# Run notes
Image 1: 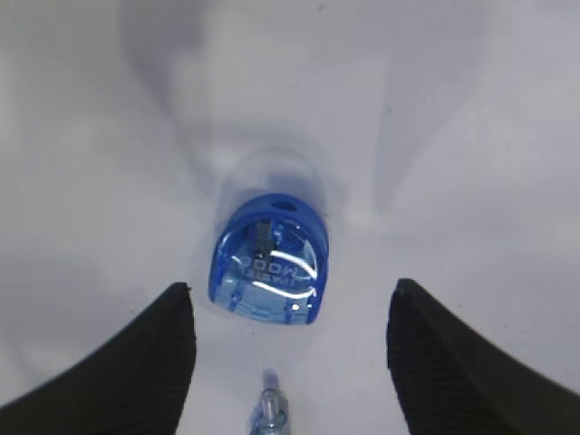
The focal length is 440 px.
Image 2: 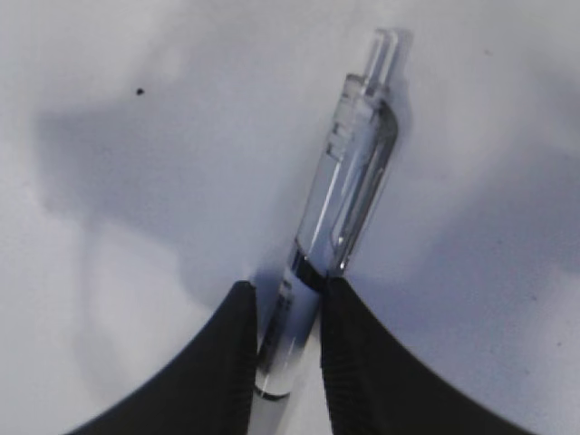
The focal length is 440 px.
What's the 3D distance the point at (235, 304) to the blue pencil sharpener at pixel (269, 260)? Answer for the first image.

roughly 0.8 inches

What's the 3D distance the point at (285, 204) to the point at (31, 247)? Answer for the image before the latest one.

roughly 3.8 inches

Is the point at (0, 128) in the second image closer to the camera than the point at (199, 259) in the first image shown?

yes

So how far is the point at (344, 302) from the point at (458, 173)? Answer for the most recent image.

roughly 1.5 inches

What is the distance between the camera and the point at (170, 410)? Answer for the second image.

roughly 2.6 inches

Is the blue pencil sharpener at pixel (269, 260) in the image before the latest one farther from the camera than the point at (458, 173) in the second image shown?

yes

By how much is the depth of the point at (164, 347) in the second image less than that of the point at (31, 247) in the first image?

1.5 inches

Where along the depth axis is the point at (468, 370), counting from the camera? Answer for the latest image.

roughly 4.4 inches

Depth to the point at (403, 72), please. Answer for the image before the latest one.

roughly 5.2 inches

